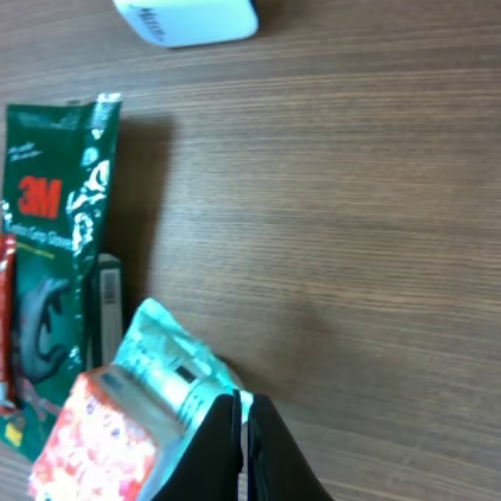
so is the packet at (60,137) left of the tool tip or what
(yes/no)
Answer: Yes.
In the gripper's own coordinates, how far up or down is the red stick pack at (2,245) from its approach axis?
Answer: 0.080 m down.
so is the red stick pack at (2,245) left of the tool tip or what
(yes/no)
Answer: Yes.
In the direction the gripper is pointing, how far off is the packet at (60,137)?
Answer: 0.274 m.
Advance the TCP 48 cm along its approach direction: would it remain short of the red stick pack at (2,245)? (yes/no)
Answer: No.
